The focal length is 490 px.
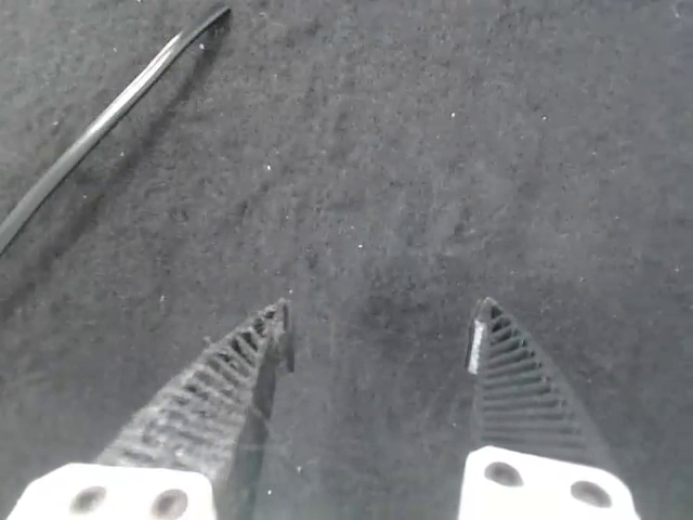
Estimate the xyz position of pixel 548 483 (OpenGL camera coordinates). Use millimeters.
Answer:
(31, -34, -73)

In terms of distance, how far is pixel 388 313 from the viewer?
14.7 cm

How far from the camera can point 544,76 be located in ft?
0.483

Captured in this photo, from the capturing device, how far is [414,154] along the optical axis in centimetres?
15.0

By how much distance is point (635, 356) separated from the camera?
13.8cm

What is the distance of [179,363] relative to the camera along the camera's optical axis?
0.505 feet

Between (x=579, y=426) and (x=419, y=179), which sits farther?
(x=419, y=179)

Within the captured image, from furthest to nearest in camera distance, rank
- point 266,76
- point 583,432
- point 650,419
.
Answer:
point 266,76, point 650,419, point 583,432

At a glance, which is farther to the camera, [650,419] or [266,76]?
[266,76]

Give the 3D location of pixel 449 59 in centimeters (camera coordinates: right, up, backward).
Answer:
(3.3, 5.9, -15.1)

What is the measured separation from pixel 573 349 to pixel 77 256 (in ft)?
0.509

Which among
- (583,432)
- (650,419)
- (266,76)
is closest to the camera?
(583,432)

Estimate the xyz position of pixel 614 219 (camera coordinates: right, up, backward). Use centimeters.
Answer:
(7.9, 0.9, -14.2)

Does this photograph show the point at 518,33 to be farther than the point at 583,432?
Yes

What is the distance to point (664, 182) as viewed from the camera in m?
0.141

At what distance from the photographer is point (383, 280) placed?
14.8cm

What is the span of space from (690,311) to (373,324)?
0.089 metres

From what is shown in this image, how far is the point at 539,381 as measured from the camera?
9.7cm

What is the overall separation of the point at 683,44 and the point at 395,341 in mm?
121

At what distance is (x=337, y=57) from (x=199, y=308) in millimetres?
90

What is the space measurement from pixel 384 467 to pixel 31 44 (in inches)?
7.06

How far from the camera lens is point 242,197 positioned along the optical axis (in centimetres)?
15.5

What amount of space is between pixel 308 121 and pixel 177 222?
0.172 feet
